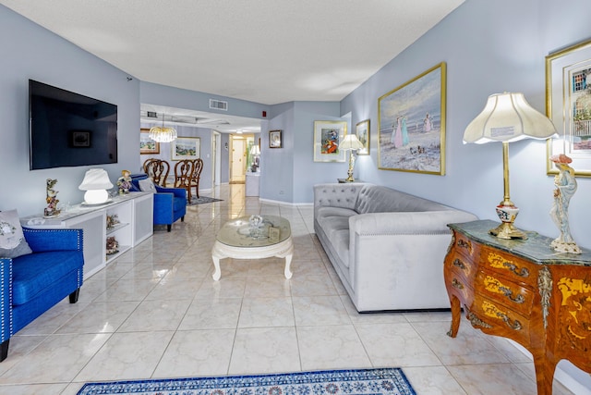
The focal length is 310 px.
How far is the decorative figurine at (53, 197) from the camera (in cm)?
296.5
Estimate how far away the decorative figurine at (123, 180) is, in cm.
457.4
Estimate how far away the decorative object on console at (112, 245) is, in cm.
393.4
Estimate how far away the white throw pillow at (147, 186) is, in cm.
509.6
